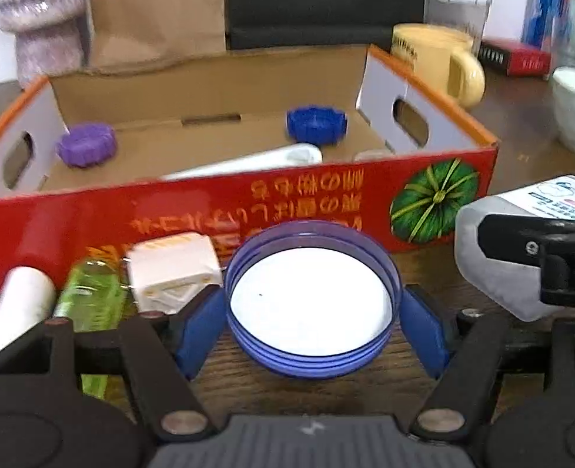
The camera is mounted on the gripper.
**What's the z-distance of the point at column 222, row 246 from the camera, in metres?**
About 0.231 metres.

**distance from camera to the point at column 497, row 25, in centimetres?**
About 61.6 centimetres.

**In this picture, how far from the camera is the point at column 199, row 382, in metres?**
About 0.194 metres.

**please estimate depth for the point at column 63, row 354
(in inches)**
About 3.2 inches.

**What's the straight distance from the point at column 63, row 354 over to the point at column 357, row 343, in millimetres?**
About 87 millimetres.

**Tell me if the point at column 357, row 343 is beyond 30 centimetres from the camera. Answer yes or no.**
No.

